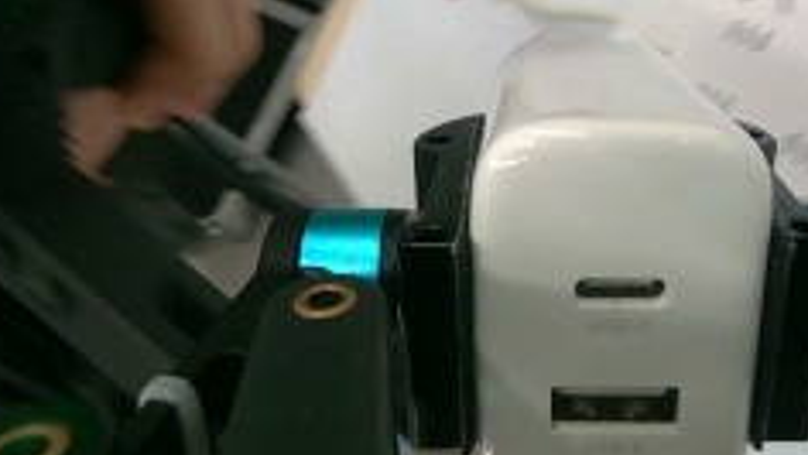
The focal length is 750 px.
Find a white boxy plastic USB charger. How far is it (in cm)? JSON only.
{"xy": [624, 179], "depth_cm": 7.5}
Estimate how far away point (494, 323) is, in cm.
7.9
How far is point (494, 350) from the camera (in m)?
0.080
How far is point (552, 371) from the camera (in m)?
0.080
